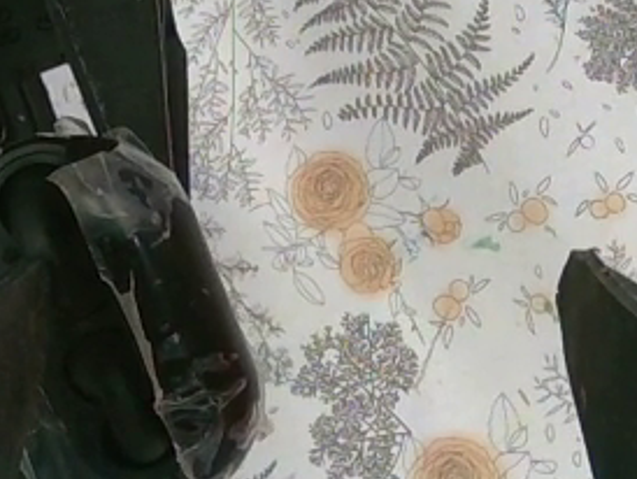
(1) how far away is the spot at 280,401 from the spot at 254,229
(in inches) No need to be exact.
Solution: 3 inches
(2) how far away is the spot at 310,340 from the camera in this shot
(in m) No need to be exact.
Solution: 0.44 meters
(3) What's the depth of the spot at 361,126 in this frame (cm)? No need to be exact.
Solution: 45 centimeters
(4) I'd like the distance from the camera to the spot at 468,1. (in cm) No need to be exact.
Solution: 45 centimeters
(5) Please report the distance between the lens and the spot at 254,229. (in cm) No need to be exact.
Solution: 45 centimeters
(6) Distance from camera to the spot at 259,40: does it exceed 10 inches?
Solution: yep
